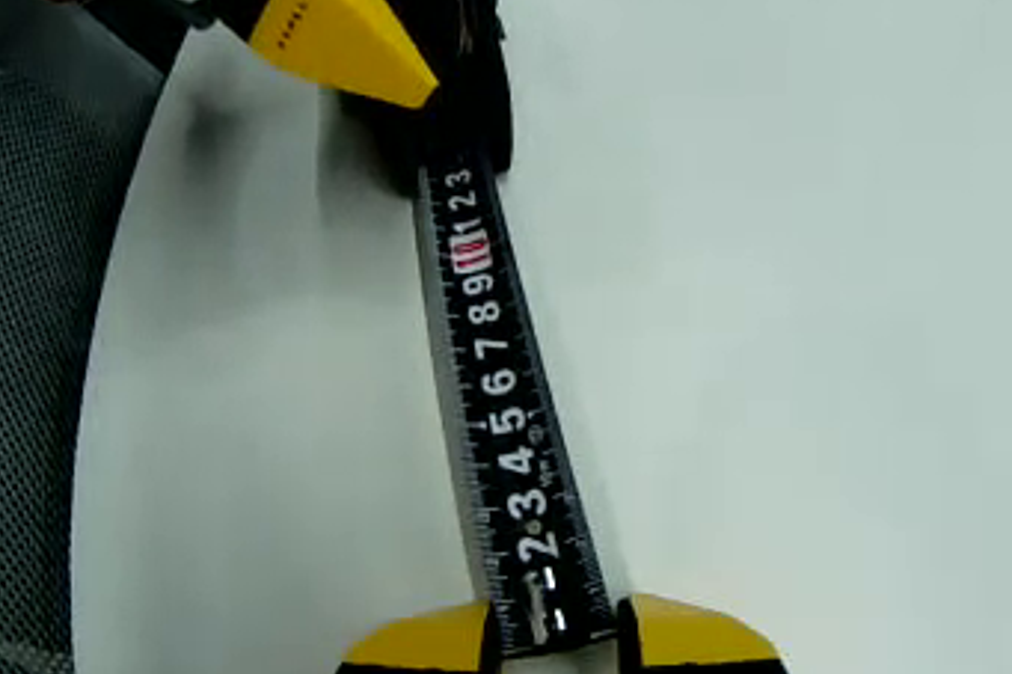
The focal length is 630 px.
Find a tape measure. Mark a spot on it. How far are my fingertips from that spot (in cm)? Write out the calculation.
Where the fingertips would meet: pixel (585, 596), depth ~ 12.5 cm
Tape measure: pixel (526, 524), depth ~ 12.6 cm
Forward = object depth - fingertip depth = 12.6 - 12.5 = 0.1 cm
Right of the fingertips ~ -1.2 cm
Down from the fingertips ~ -1.7 cm
Distance = sqrt(forward**2 + right**2 + down**2) = sqrt(0.1**2 + (-1.2)**2 + (-1.7)**2) = 2.1 cm
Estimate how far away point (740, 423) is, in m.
0.150
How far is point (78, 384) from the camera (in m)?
0.188
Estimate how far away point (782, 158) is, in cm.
19.7
